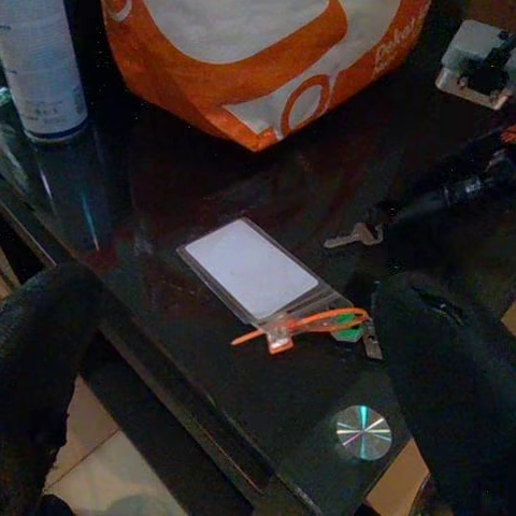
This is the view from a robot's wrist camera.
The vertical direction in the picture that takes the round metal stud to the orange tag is up.
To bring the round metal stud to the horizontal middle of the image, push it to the left.
